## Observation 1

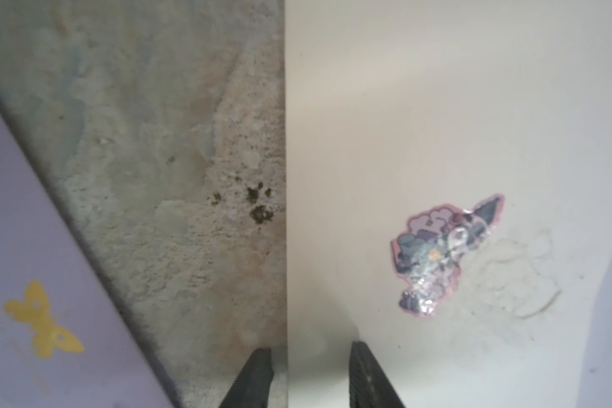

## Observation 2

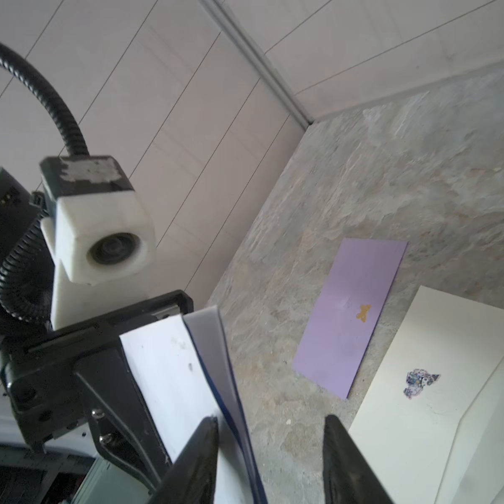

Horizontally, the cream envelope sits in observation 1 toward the right.
